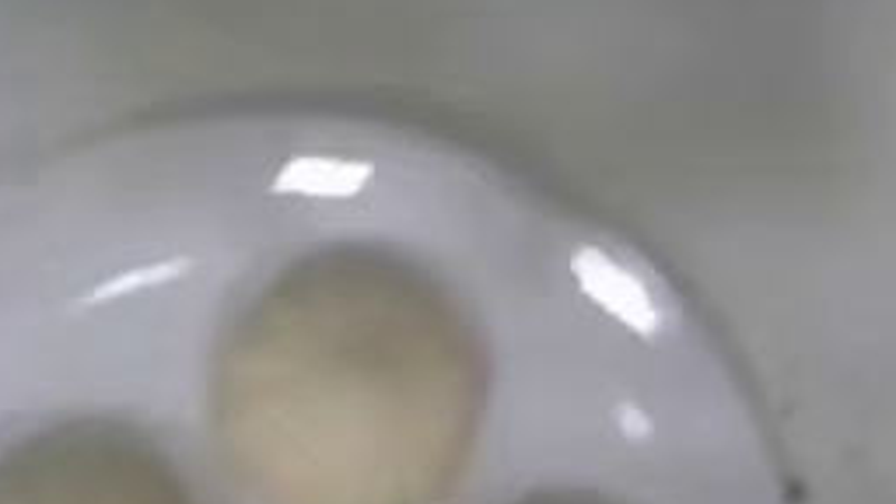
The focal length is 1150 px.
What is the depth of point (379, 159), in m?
0.349
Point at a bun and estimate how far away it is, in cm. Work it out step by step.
Position in the image: (341, 386)
Edge pixels: (262, 492), (447, 296)
Size in the image = sqrt((447 - 262)^2 + (492 - 296)^2) = 270 px
Actual size: about 7.9 cm
Distance = focal length * actual size / size in the image = 1150 * 7.9 / 270 = 33.6 cm
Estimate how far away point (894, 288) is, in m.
0.397
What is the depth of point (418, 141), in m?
0.353
